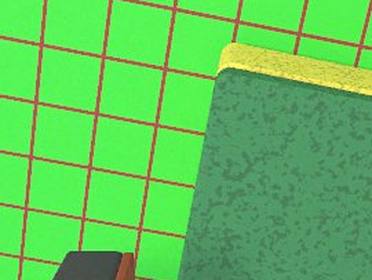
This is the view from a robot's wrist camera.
Quick check: how far is pixel <230, 0> from pixel <326, 255>, in inches? Just the number.
2.3
I want to know how far pixel <246, 170> is from the camera. Answer in inches. Just the number.
6.8
How far does pixel <310, 28> lie from the point of view of this shot, in inches? Just the number.
7.2
What's the depth to pixel <102, 181>, in inches? Just the number.
8.0
What is the distance between the camera and pixel <230, 0>, in inches? Just the number.
7.2
depth from camera for pixel <326, 255>
Answer in inches. Just the number.
7.0
What's the 3D distance pixel <102, 181> to pixel <310, 28>, in inches? Just the number.
2.4
